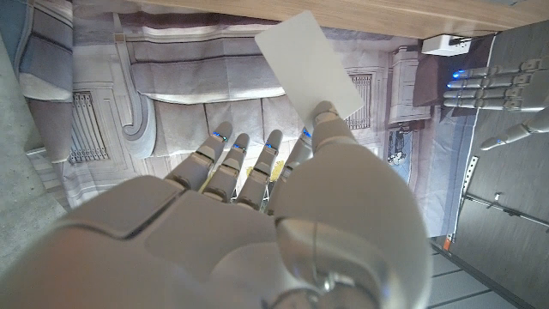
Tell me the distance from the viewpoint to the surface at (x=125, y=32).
52.3 cm
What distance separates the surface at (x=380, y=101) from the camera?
74.8 cm
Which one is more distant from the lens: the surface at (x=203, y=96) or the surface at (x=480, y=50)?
the surface at (x=480, y=50)
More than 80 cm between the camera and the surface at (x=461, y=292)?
yes
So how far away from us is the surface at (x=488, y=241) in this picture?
160.6 cm
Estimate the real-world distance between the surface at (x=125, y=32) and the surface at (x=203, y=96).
24.6 cm
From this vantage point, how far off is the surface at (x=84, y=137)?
54.8 cm
